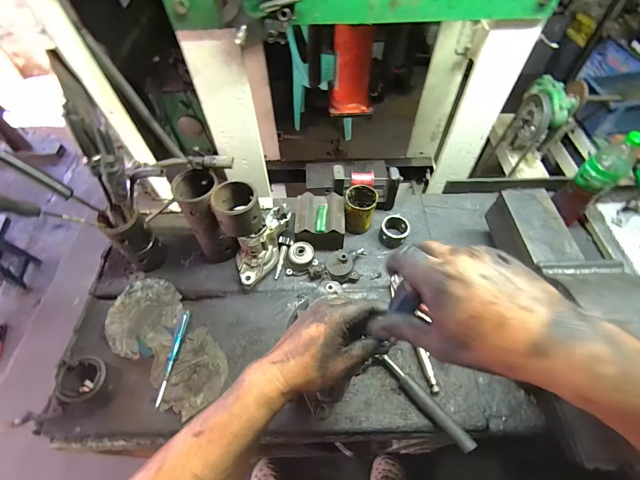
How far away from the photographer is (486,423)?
596 millimetres

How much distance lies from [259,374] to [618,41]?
1.900 metres

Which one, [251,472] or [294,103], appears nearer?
[251,472]

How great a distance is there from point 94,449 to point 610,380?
81.4cm

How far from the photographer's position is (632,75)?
1114 millimetres

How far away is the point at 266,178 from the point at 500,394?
821mm

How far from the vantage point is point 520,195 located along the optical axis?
706mm

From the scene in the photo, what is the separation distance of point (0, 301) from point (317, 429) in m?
2.394

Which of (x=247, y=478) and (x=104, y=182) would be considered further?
(x=247, y=478)

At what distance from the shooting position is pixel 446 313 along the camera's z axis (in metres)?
0.231

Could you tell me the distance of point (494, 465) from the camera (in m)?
1.232

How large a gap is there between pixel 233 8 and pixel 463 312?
661mm

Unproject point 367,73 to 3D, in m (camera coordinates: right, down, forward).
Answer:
(0.128, -0.452, 0.856)

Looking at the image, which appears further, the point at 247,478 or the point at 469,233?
the point at 247,478

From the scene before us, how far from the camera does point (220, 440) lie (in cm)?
30.9

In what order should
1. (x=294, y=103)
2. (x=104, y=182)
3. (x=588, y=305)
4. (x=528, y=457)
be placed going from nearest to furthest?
(x=588, y=305), (x=104, y=182), (x=528, y=457), (x=294, y=103)

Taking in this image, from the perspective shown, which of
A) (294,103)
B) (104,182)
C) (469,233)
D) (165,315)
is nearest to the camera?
(104,182)

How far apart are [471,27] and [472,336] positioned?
1.005 metres

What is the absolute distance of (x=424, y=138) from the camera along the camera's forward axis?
1.251 meters

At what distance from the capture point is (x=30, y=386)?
1513mm

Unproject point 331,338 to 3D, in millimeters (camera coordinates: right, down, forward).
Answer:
(12, 105, 337)

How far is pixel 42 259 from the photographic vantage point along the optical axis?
2107 mm

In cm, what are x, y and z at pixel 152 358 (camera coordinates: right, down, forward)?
(-36.1, 25.5, 68.0)
